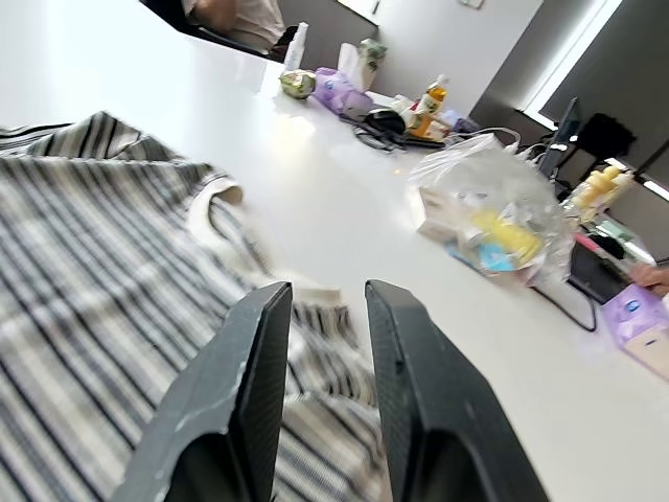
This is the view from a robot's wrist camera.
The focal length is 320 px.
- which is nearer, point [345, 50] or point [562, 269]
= point [562, 269]
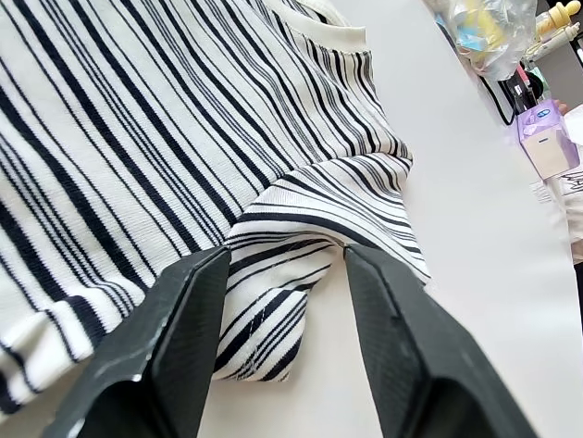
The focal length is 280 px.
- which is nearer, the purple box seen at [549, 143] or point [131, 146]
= point [131, 146]
